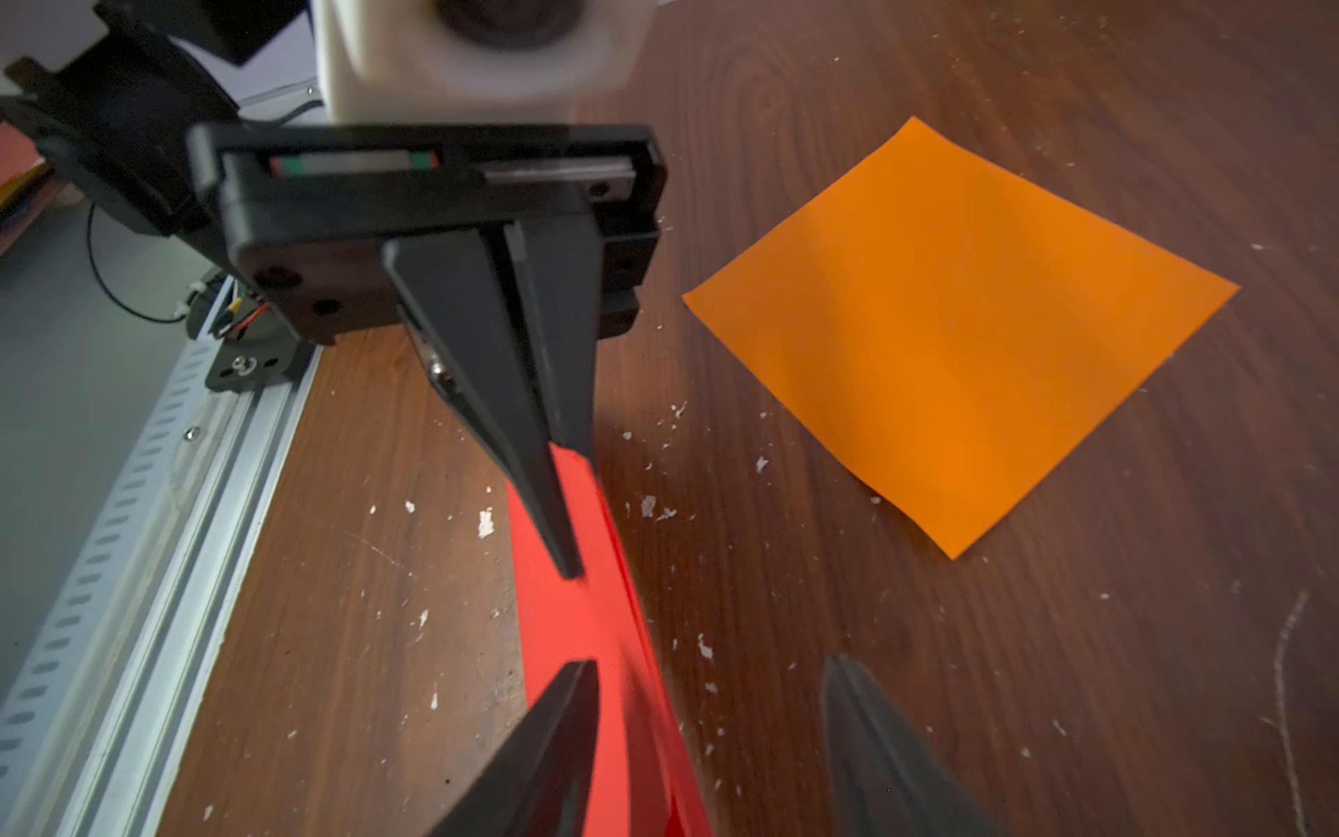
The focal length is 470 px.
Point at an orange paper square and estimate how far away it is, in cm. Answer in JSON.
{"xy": [956, 326], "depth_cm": 24.1}
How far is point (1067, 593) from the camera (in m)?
0.180
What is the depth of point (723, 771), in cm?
17.6
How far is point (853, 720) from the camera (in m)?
0.076
